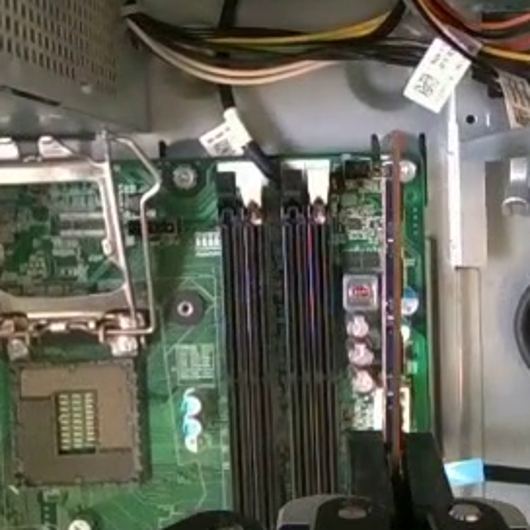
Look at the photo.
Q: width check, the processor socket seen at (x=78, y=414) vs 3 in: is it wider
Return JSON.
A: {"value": false}
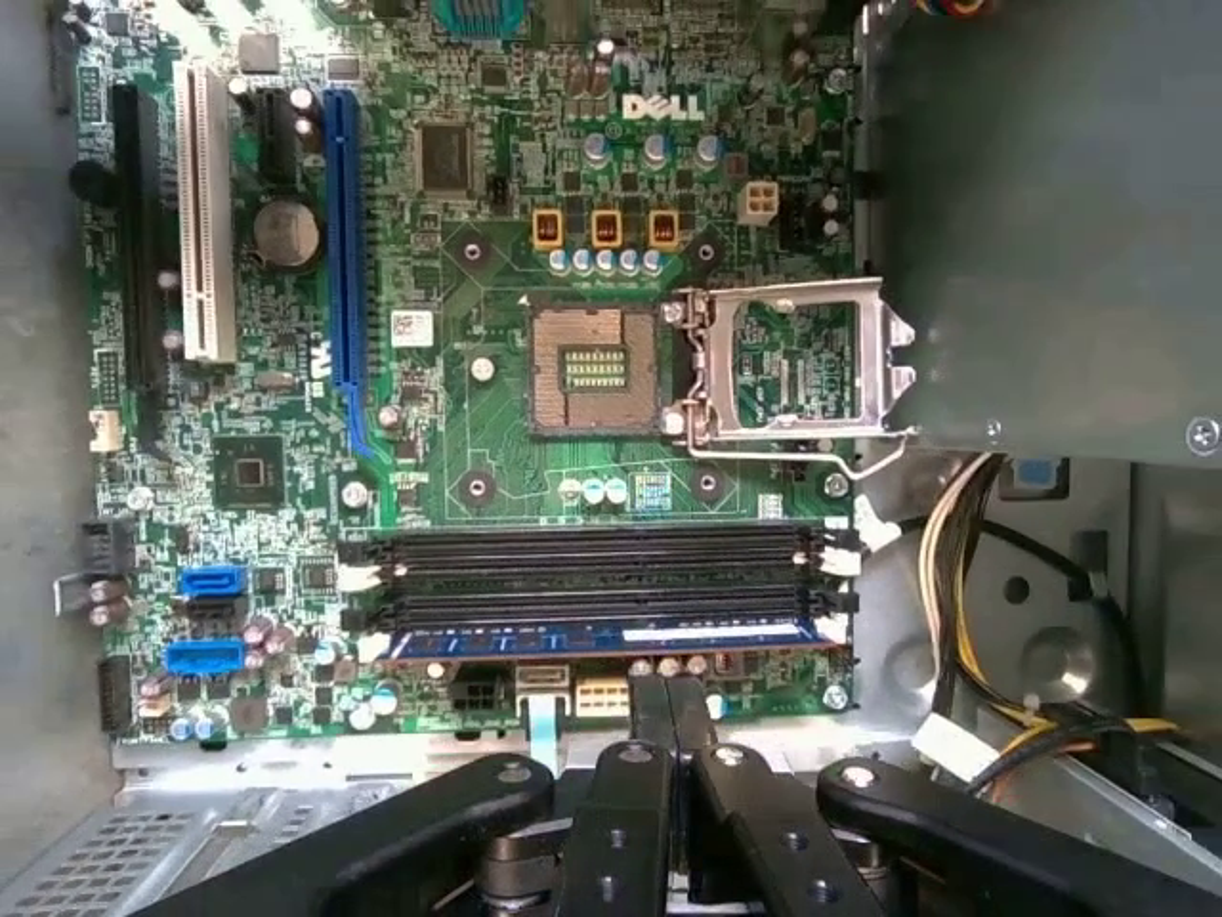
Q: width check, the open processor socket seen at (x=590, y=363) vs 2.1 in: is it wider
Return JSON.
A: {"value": false}
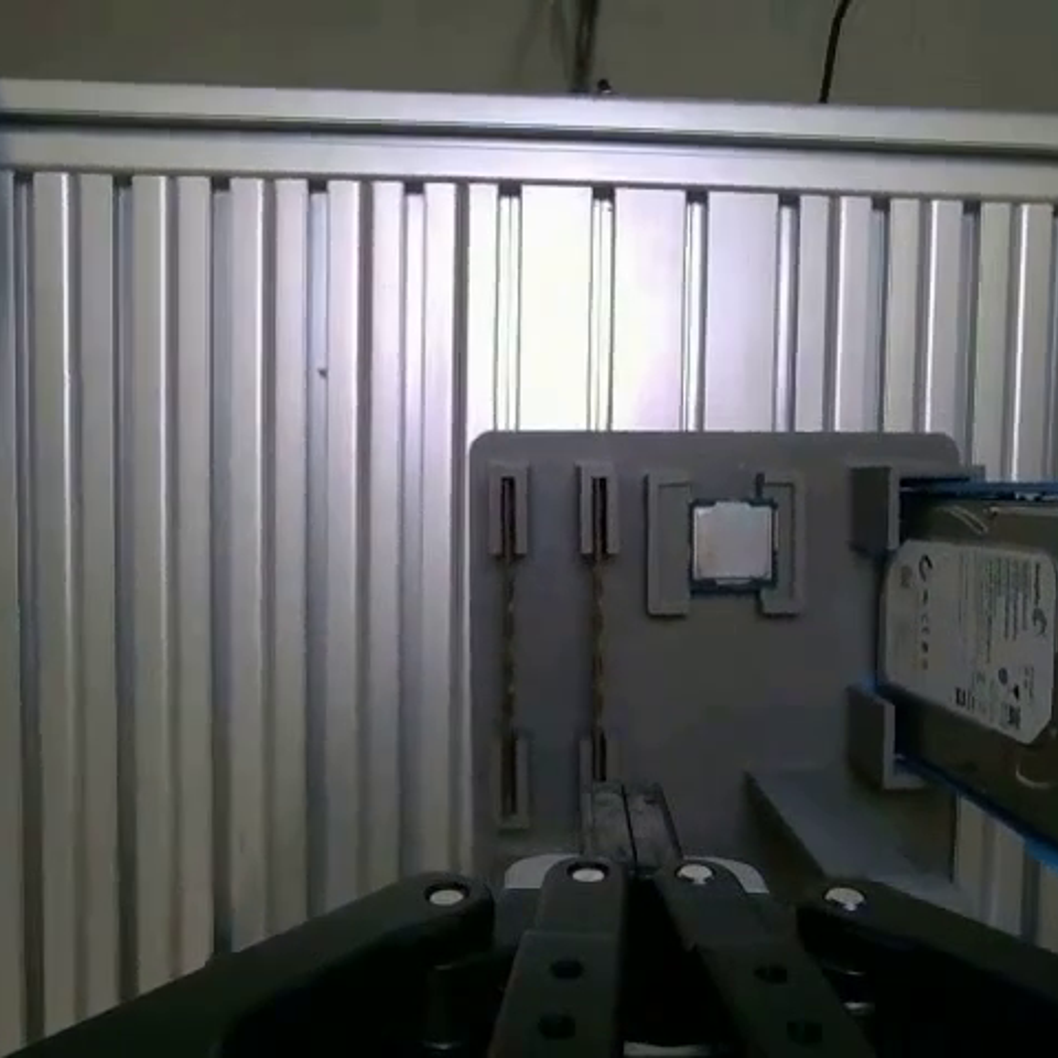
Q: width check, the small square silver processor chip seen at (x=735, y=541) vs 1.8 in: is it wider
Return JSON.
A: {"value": false}
